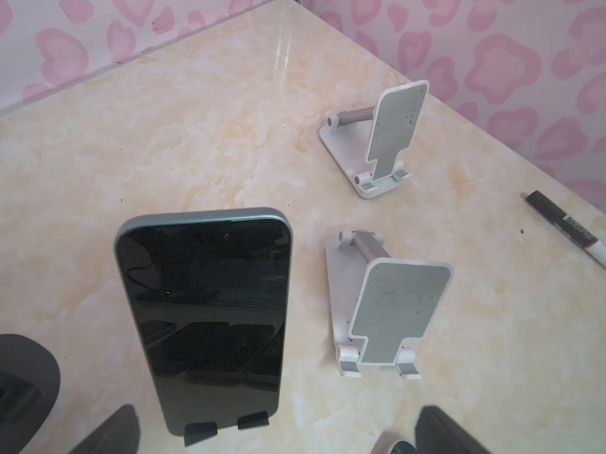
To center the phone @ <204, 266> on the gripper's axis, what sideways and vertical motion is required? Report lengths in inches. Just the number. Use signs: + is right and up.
-1.1, +1.1
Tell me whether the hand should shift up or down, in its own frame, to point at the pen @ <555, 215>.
down
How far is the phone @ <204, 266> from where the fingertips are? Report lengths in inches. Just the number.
2.5
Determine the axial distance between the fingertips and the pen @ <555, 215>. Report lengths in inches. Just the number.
10.8
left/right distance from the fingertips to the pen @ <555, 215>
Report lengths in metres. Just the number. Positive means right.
+0.345
